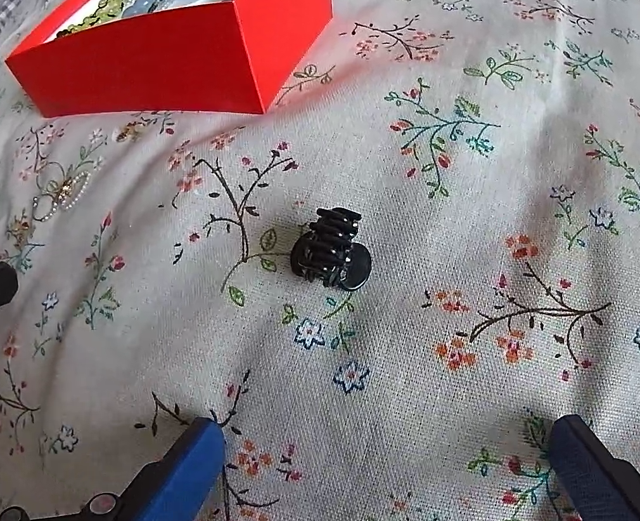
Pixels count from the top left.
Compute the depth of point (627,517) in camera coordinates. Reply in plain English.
The depth is 4.6 cm.
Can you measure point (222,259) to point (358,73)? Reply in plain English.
The distance is about 9.9 cm.
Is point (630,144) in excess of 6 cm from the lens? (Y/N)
Y.
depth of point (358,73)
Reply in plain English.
Roughly 15.9 cm.
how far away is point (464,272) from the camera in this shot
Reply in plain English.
About 11.6 cm.
